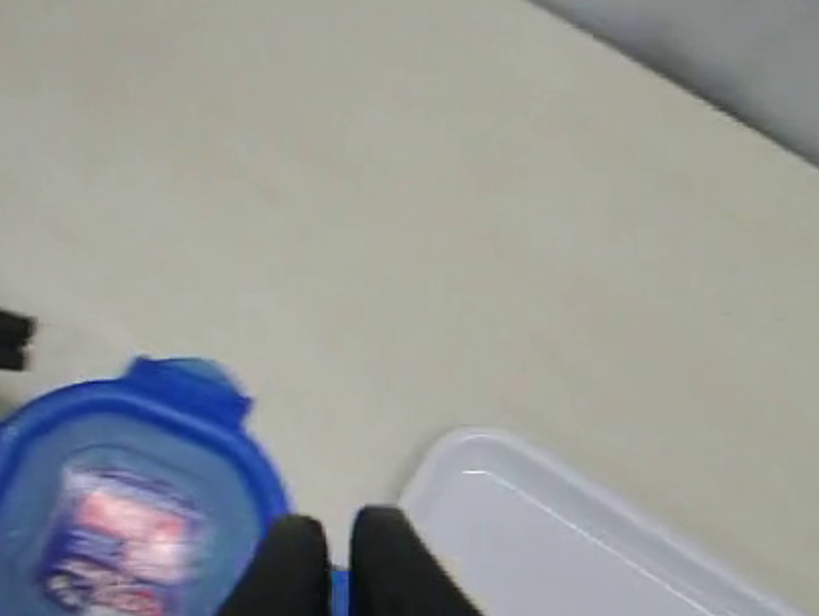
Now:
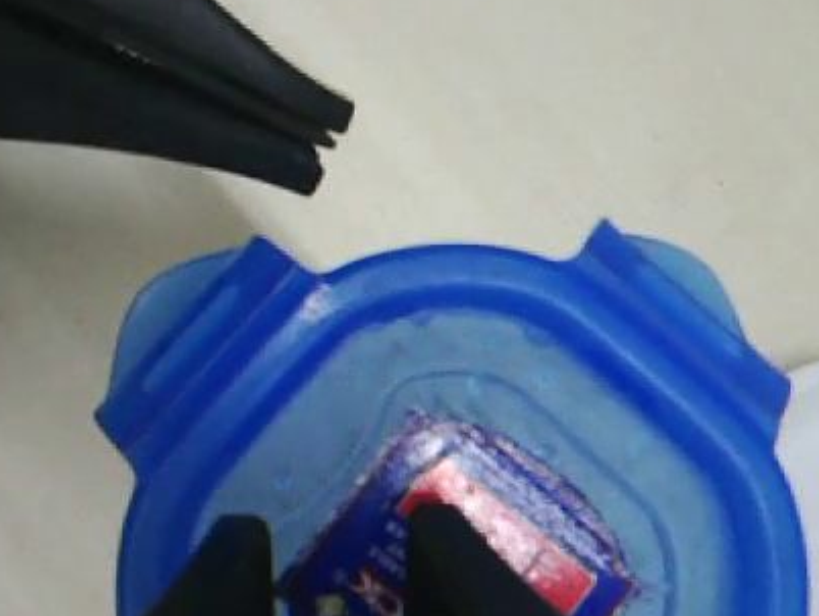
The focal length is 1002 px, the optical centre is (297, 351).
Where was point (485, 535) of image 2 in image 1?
[122, 518]
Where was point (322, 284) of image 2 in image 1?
[8, 426]
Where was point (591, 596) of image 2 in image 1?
[185, 530]
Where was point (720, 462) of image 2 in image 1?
[227, 447]
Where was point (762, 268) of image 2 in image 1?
[392, 385]
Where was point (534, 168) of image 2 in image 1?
[222, 370]
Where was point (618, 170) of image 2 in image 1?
[277, 354]
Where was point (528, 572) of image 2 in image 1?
[148, 528]
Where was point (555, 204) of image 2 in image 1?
[244, 389]
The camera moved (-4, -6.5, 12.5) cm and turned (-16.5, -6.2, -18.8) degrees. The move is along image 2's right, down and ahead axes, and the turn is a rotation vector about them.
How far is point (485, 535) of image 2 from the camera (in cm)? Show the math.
Same point in image 1: (122, 518)
Lens distortion: small
With the camera's turn undone = (122, 518) rotated by (16.5, 6.2, 18.8) degrees = (234, 185)
Shift in y = 185 - 535 = -350 px
Pixels from centre = 185 - 351 = -166 px
Depth = (focal length * move down - pixels from centre * move ahead) / shift = (1002 * (-6.5) - (-166) * 12.5) / (-350) = (-6513 - (-2075)) / (-350) = -4438 / (-350) = 12.7 cm
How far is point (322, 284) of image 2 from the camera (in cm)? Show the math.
Same point in image 1: (8, 426)
Lens distortion: small
With the camera's turn undone = (8, 426) rotated by (16.5, 6.2, 18.8) degrees = (153, 59)
Shift in y = 59 - 284 = -225 px
Pixels from centre = 59 - 351 = -292 px
Depth = (focal length * move down - pixels from centre * move ahead) / shift = (1002 * (-6.5) - (-292) * 12.5) / (-225) = (-6513 - (-3650)) / (-225) = -2863 / (-225) = 12.7 cm
